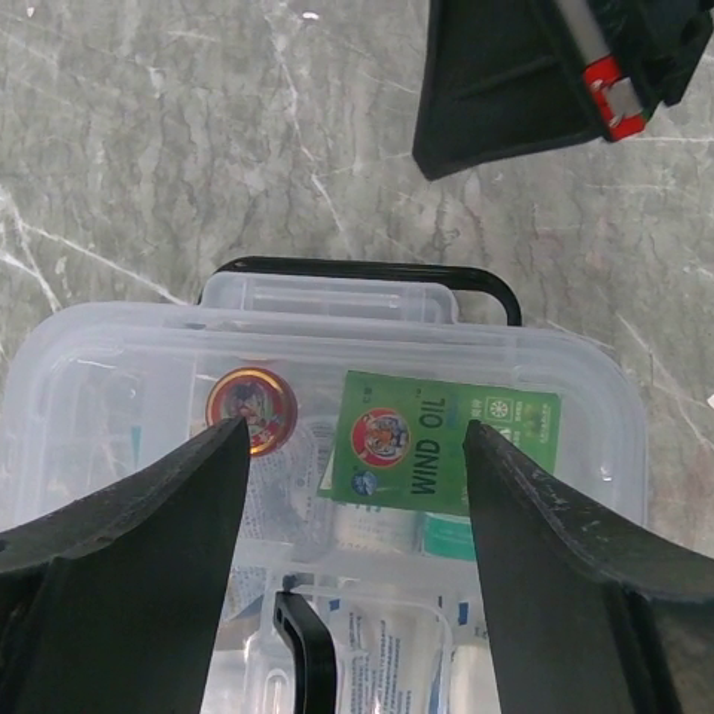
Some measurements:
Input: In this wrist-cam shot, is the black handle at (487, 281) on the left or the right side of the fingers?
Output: Easy: right.
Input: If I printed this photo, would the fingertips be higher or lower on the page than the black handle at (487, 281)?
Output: The fingertips are lower in the photo.
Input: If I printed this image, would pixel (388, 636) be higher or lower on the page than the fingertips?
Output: In the image, pixel (388, 636) appears lower than the fingertips.
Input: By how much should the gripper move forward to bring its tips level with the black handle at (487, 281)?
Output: The black handle at (487, 281): 128 mm.
